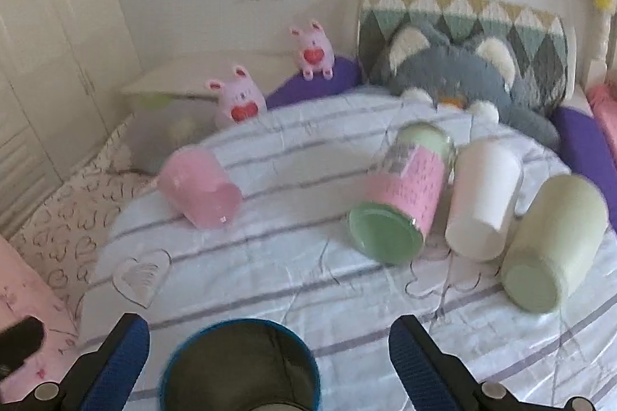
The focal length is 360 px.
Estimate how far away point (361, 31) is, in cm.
94.2
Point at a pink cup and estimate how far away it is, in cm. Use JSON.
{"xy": [201, 193], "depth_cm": 31.5}
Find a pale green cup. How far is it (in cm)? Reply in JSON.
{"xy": [553, 244], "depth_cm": 18.7}
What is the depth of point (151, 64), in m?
1.84
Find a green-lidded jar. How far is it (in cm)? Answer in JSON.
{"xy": [400, 201], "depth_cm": 24.4}
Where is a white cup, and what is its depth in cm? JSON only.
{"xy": [484, 206], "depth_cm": 23.4}
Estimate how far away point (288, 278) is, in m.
0.29
